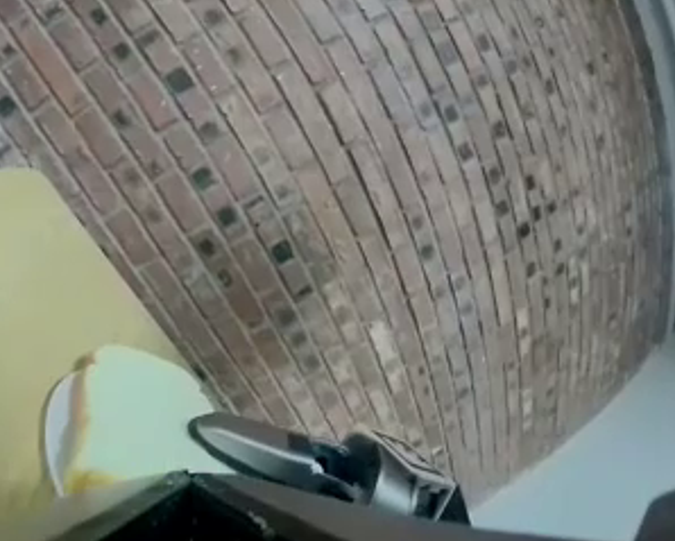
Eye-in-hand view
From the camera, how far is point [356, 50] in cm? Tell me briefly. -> Close to 67.2 centimeters.
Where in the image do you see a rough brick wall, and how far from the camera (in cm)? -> [329, 59], 65.3 centimeters
